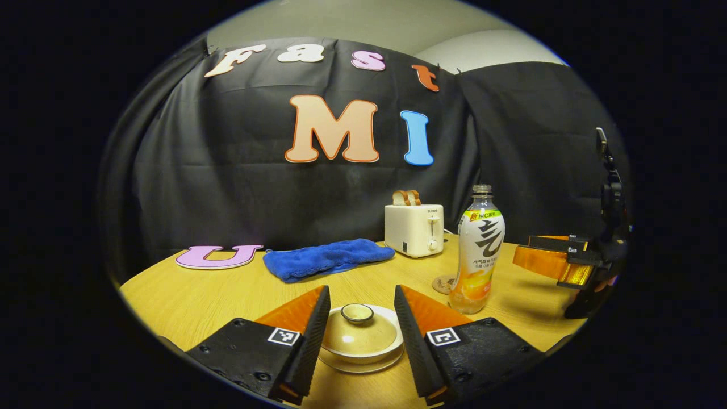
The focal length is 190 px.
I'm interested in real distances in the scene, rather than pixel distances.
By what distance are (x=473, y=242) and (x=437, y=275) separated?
0.227 metres

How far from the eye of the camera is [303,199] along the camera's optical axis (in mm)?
680

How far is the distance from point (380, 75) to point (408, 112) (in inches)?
11.32

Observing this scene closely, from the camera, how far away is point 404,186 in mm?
810

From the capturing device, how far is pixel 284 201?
661 millimetres

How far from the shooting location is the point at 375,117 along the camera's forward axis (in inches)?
28.47

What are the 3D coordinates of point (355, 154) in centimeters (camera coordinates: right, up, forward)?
(-3.6, 23.9, 70.7)

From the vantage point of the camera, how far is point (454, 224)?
0.910 metres

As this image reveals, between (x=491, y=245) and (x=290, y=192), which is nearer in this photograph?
(x=491, y=245)

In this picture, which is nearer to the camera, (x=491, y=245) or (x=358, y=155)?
(x=491, y=245)

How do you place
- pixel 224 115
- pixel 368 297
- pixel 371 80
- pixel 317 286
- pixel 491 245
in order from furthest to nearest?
1. pixel 371 80
2. pixel 224 115
3. pixel 317 286
4. pixel 368 297
5. pixel 491 245

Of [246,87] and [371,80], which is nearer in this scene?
[246,87]

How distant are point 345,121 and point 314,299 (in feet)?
2.388

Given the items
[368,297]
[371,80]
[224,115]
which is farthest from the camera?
[371,80]

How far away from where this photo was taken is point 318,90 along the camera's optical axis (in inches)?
24.54

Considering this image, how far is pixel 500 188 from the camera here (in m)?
0.891

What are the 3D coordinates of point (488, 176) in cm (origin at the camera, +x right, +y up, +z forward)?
(79.0, 22.0, 94.9)

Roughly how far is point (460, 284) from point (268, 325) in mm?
239

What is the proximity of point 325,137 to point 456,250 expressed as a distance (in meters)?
0.682

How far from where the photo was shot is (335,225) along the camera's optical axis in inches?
28.98

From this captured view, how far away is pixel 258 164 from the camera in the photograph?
606mm

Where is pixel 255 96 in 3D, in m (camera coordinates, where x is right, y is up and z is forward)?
(-0.468, 0.540, 0.543)

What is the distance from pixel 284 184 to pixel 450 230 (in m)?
0.856
